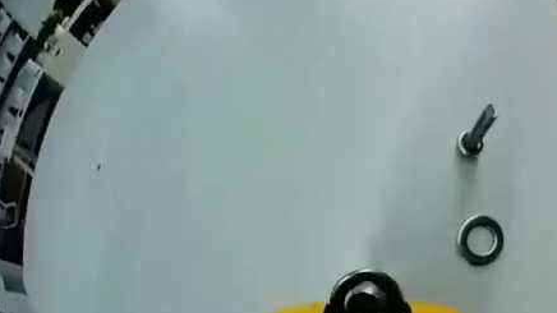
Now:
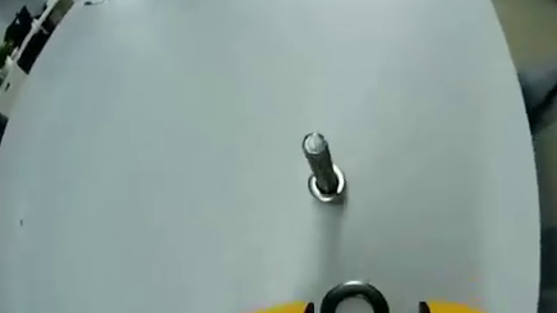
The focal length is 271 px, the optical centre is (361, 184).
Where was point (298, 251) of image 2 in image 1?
[442, 193]
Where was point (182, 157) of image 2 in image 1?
[335, 113]
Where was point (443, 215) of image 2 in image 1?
[538, 180]
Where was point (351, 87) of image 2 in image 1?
[476, 80]
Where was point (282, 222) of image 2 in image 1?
[431, 172]
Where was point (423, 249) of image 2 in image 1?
[525, 202]
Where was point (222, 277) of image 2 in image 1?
[375, 212]
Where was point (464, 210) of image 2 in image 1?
[551, 178]
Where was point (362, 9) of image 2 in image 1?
[474, 19]
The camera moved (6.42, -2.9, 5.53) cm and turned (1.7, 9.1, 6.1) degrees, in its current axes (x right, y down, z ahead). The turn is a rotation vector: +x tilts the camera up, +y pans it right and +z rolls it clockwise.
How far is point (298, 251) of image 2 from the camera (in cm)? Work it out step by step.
Match in image 1: (442, 193)
Lens distortion: small
Corrected for the turn = (442, 193) rotated by (-1.7, -9.1, -6.1) degrees = (398, 194)
Shift in x = 398 - 298 = 100 px
Pixels from centre = 398 - 361 = 37 px
Depth = (focal length × move right - pixels from centre × move ahead) / shift = (271 × 6.42 - 37 × 5.53) / 100 = (1739.82 - 204.61) / 100 = 1535.21 / 100 = 15.4 cm
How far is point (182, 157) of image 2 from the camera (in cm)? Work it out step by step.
Match in image 1: (335, 113)
Lens distortion: too large to triangulate
Depth ≈ 16.0 cm
